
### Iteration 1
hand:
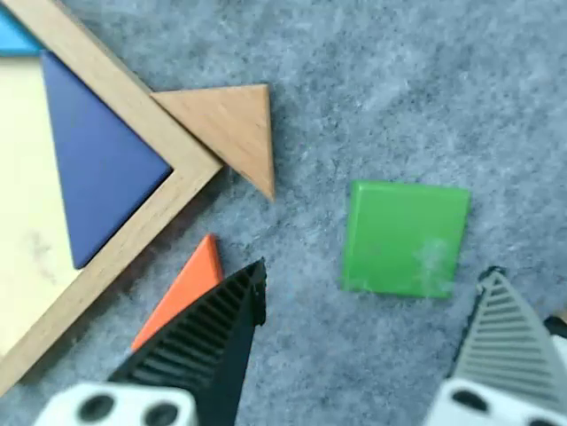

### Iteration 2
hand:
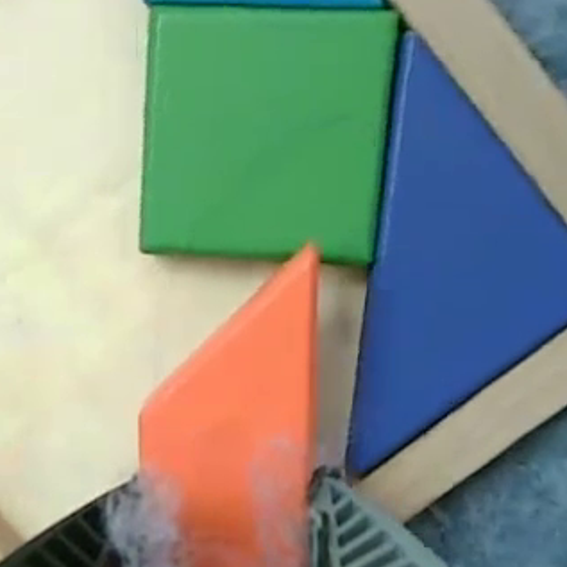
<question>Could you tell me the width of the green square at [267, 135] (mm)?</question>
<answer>33 mm, roughly.</answer>
